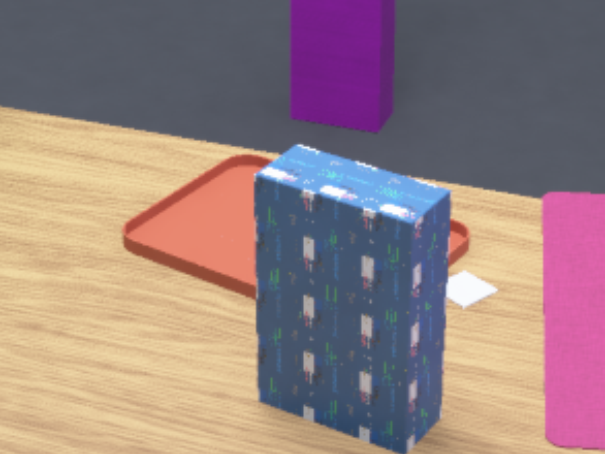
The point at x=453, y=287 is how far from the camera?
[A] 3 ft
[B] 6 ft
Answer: [B]
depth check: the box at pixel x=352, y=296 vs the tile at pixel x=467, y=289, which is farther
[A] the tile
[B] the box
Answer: [A]
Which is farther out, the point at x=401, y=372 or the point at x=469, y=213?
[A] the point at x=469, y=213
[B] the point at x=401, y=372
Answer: [A]
